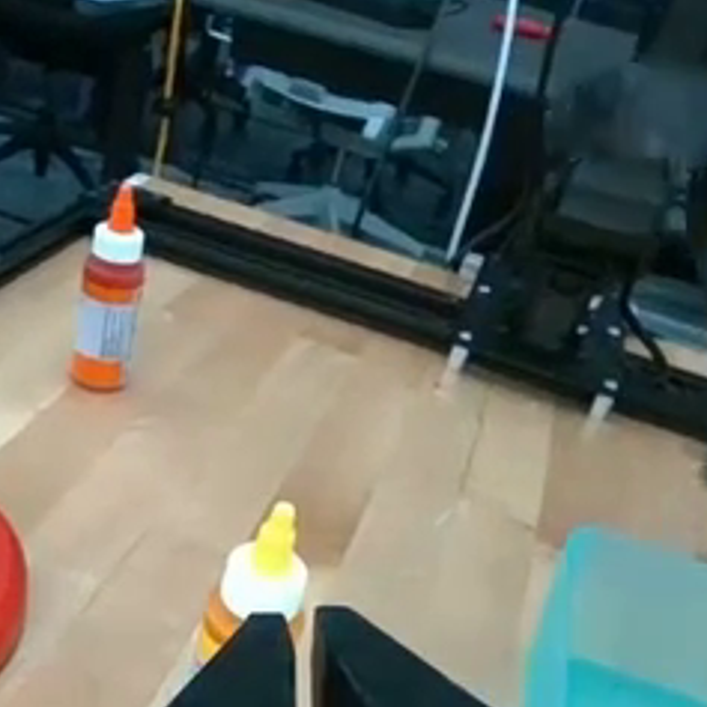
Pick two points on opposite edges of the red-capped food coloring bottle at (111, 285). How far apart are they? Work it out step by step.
Physical size ≈ 11.8 cm
Endpoints: (96, 390), (127, 186)
Apparent size = sqrt((127 - 96)^2 + (390 - 186)^2) = 206 px
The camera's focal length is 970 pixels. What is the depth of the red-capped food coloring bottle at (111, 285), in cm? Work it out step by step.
Distance from the camera = focal length * physical size / apparent size = 970 * 11.8 / 206 = 55.6 cm
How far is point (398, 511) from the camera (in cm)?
53.8
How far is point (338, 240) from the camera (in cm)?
86.8
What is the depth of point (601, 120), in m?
0.290
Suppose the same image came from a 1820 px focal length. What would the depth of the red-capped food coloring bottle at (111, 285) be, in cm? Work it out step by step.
Distance from the camera = focal length * physical size / apparent size = 1820 * 11.8 / 206 = 104.3 cm
